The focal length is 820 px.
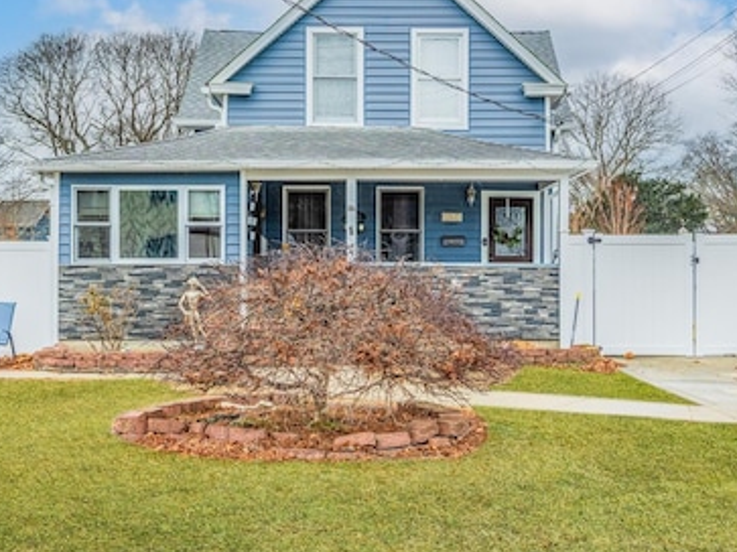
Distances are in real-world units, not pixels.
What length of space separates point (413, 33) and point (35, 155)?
83.2 ft

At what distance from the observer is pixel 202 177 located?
1403 cm

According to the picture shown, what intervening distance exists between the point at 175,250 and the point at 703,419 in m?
9.28

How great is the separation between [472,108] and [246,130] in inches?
177

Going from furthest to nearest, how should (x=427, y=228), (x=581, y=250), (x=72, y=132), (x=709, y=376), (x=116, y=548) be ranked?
1. (x=72, y=132)
2. (x=427, y=228)
3. (x=581, y=250)
4. (x=709, y=376)
5. (x=116, y=548)

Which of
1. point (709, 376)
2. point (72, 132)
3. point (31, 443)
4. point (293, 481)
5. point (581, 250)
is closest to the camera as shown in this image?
point (293, 481)

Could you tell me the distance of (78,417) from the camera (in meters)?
7.76

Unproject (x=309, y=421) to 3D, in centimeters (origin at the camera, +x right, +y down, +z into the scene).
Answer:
(-48, 119, 675)

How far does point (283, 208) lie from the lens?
16215mm

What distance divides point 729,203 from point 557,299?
21044 mm

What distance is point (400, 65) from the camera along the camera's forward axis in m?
16.5

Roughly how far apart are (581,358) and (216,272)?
5727 millimetres

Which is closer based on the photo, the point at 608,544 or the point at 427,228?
the point at 608,544

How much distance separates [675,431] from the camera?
282 inches

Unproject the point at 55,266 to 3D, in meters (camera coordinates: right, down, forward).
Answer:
(-5.13, -0.15, 13.67)

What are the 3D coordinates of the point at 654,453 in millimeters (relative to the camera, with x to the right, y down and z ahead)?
(2225, 1381, 6307)

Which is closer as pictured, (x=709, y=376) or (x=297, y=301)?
(x=297, y=301)

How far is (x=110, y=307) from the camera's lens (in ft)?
44.4

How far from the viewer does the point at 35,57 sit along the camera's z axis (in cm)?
3698

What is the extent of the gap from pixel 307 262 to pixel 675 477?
10.5 feet

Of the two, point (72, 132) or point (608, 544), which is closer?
point (608, 544)

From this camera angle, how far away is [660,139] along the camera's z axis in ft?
111

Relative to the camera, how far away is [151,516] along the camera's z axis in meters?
4.71
